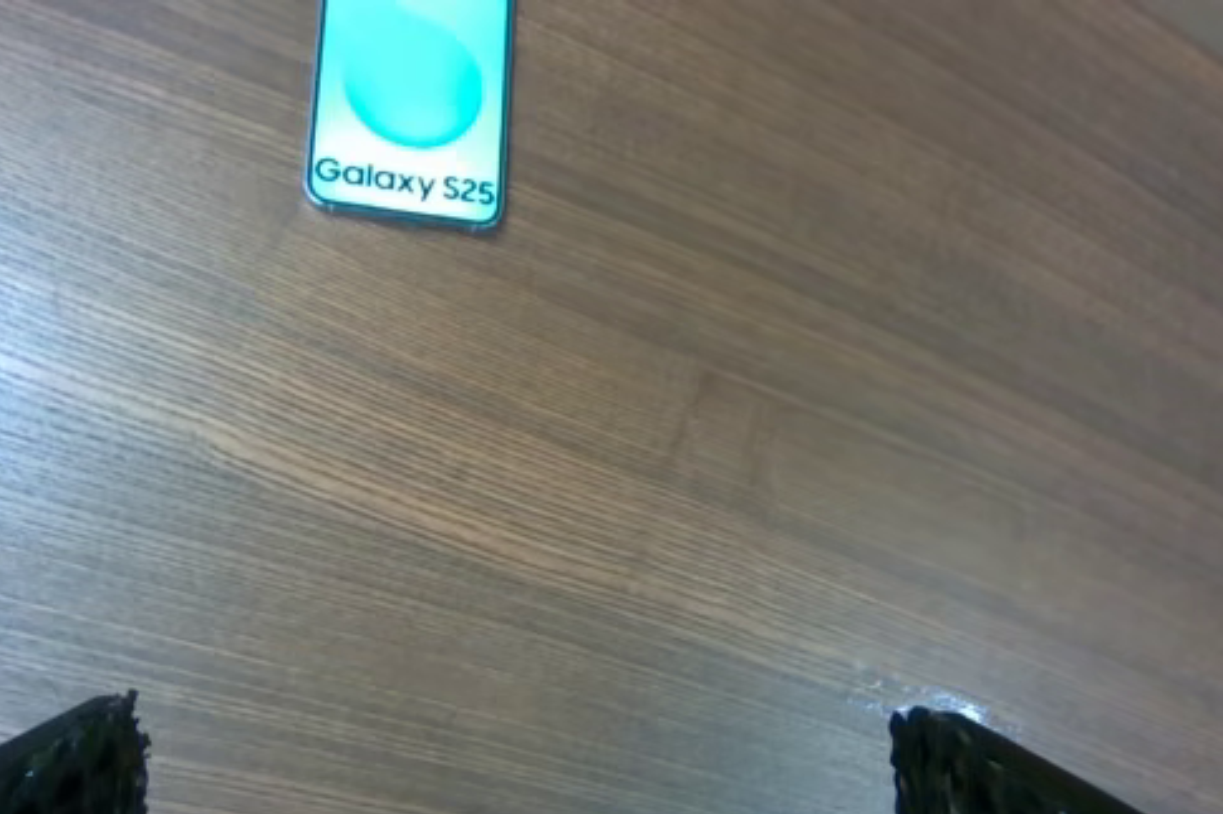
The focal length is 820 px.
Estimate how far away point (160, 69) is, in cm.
27.7
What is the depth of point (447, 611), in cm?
28.5
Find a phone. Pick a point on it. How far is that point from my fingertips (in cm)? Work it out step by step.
Where the fingertips would meet: at (530, 744), depth ≈ 9.5 cm
Phone: at (412, 64), depth ≈ 29.5 cm
Ahead = object depth - fingertip depth = 29.5 - 9.5 = 20.0 cm
Right of the fingertips ≈ -4.5 cm
Down from the fingertips ≈ -17.6 cm
Distance = √(ahead² + right² + down²) = √(20.0² + (-4.5)² + (-17.6)²) = 27.0 cm
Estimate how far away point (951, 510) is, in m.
0.352
